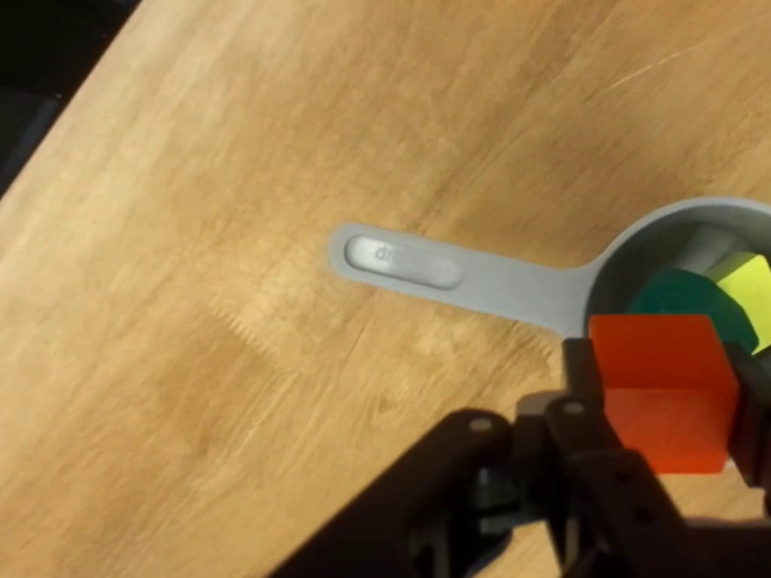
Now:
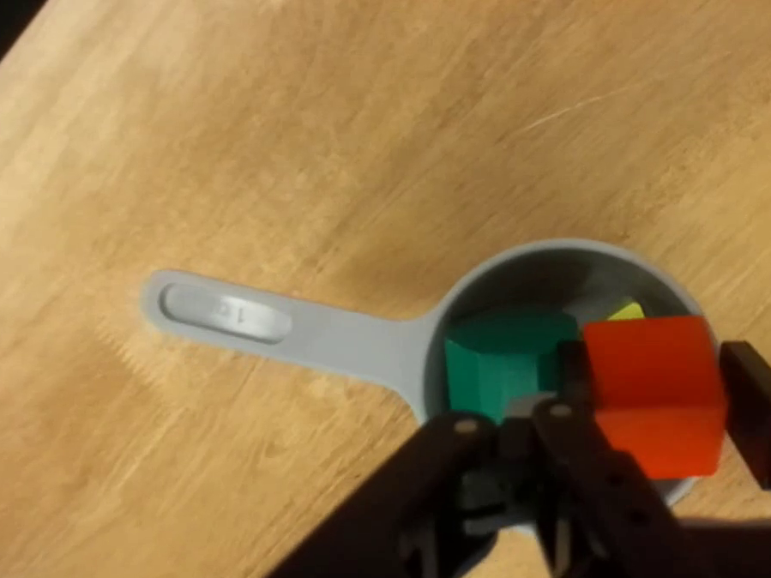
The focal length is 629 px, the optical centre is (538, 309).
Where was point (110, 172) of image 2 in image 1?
[215, 154]
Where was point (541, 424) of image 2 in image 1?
on the gripper
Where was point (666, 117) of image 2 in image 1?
[742, 68]
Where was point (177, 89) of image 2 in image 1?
[278, 71]
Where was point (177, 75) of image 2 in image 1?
[276, 57]
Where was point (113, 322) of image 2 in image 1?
[225, 295]
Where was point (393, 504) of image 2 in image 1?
on the gripper
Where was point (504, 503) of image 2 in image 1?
on the gripper
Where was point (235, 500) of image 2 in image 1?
[351, 455]
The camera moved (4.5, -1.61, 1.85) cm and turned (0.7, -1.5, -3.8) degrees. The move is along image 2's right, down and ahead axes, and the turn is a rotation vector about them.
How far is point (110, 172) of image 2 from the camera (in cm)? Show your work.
Match in image 1: (215, 154)
Lens distortion: small
Corrected for the turn = (215, 154) rotated by (-0.7, 1.5, 3.8) degrees = (247, 144)
Parallax in x = 247 − 110 = 137 px
Pixels from centre = 247 − 538 = -291 px
Depth = (focal length × move right − pixels from centre × move ahead) / parallax = (629 × 4.5 − (-291) × 1.85) / 137 = (2830.5 − (-538.35)) / 137 = 3368.85 / 137 = 24.6 cm
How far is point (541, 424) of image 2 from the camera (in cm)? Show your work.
Match in image 1: it moves with the camera, so can't triangulate
Depth ≈ 12.1 cm
